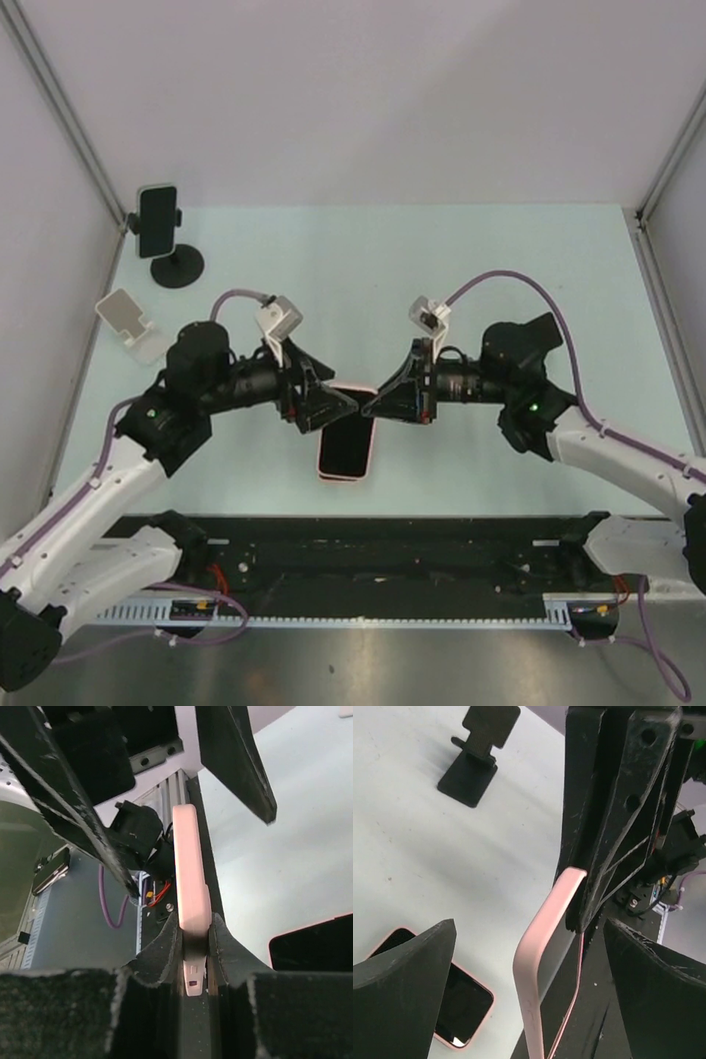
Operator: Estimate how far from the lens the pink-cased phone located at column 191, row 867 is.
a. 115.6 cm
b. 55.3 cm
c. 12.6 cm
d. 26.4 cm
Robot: c. 12.6 cm
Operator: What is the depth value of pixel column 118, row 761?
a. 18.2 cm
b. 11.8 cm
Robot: a. 18.2 cm
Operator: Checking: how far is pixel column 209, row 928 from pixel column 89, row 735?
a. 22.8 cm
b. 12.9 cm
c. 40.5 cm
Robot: b. 12.9 cm
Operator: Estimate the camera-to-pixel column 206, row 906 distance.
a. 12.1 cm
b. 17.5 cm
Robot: a. 12.1 cm
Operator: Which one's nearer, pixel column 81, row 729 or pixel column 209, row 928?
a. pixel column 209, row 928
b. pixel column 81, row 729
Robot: a. pixel column 209, row 928
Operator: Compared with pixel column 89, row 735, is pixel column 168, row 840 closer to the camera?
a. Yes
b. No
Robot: b. No
